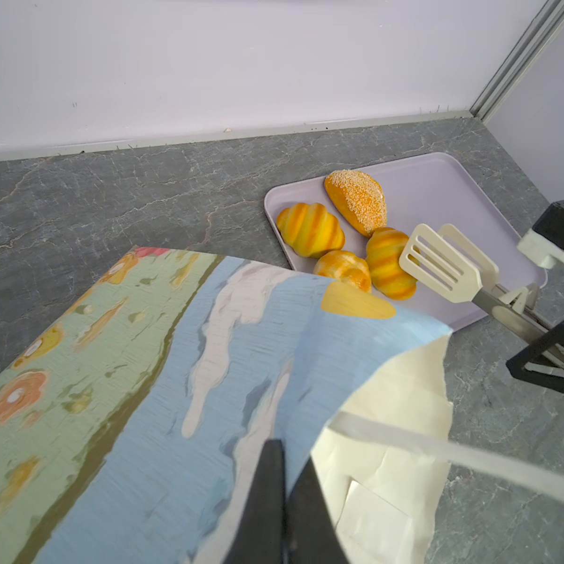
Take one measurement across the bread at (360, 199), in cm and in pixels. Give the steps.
Physical span ≈ 9.5 cm
Endpoints: (340, 170), (379, 227)
Span in the image = √((379 - 340)² + (227 - 170)²) = 69 px
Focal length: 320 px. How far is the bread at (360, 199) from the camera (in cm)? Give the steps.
Distance from the camera = focal length × physical span / span in the image = 320 × 9.5 / 69 = 44.1 cm
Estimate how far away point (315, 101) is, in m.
0.553
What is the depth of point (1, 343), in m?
0.318
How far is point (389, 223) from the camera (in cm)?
48.2
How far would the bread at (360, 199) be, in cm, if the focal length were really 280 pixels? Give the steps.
Distance from the camera = focal length × physical span / span in the image = 280 × 9.5 / 69 = 38.6 cm
